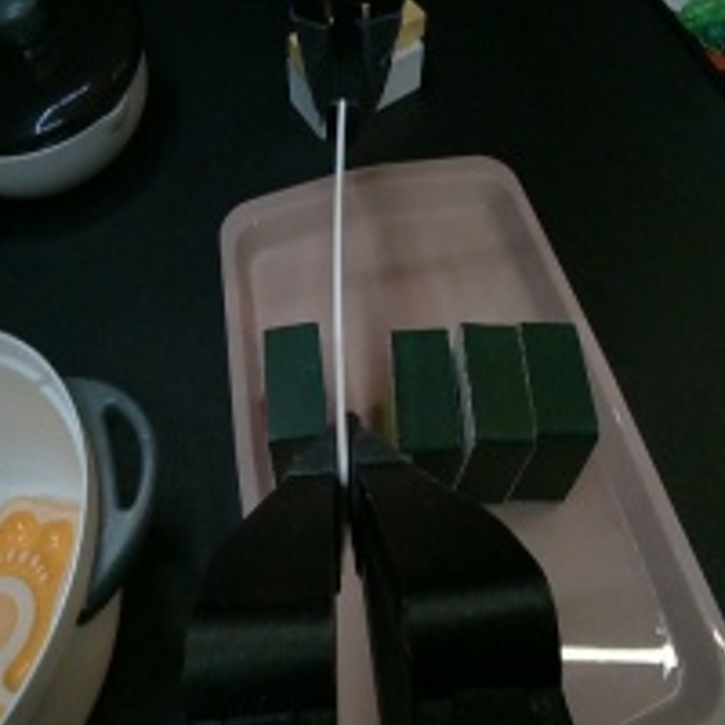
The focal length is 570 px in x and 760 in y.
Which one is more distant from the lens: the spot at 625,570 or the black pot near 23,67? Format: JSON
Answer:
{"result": "black pot near 23,67"}
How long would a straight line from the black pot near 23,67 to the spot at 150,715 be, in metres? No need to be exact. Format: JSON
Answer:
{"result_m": 0.26}
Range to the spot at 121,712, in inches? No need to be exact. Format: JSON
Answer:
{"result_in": 8}
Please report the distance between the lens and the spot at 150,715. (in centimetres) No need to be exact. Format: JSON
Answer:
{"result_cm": 20}
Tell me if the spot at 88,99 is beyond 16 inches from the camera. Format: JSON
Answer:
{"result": false}
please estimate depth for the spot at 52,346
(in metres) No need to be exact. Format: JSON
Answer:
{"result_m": 0.28}
